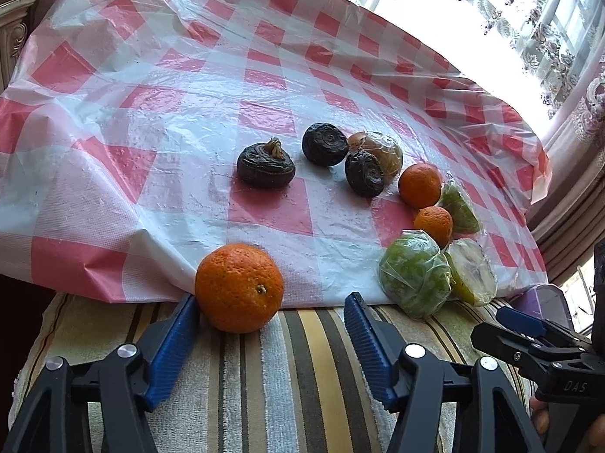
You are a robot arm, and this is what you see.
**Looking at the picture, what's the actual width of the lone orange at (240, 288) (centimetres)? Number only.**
3.9

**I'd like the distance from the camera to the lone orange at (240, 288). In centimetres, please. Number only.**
10.7

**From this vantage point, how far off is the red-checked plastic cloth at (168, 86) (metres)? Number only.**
0.239

